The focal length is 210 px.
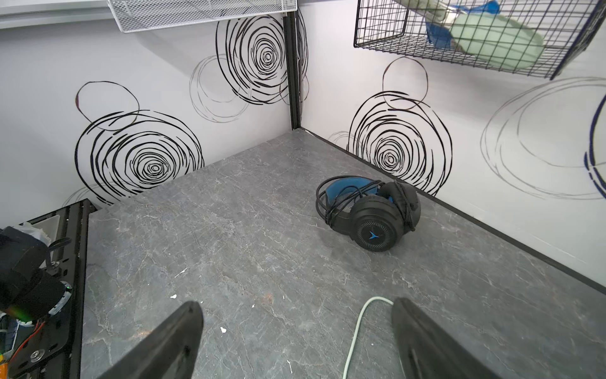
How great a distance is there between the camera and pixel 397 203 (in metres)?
0.393

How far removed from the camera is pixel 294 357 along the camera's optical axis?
1.001ft

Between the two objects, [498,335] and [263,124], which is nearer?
[498,335]

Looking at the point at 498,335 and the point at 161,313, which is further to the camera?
the point at 161,313

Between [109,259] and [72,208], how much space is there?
10.26 inches

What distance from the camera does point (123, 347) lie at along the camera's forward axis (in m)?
0.328

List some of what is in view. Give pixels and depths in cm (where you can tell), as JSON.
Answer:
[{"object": "cable", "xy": [356, 331]}, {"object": "black headphones", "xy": [370, 213], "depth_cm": 37.6}]

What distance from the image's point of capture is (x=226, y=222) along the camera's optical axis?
1.659 feet

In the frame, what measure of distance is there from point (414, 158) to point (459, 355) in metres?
0.590

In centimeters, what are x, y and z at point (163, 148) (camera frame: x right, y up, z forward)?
(-41.6, 11.7, 66.2)

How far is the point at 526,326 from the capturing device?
1.033ft

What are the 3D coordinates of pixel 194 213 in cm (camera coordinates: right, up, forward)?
(-25.5, -6.0, 53.4)

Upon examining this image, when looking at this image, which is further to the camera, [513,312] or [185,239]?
[185,239]

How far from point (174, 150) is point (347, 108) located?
0.575 metres

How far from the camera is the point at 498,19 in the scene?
0.239 m

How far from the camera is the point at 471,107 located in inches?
17.09

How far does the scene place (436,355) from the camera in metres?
0.066

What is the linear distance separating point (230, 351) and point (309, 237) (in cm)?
23.1
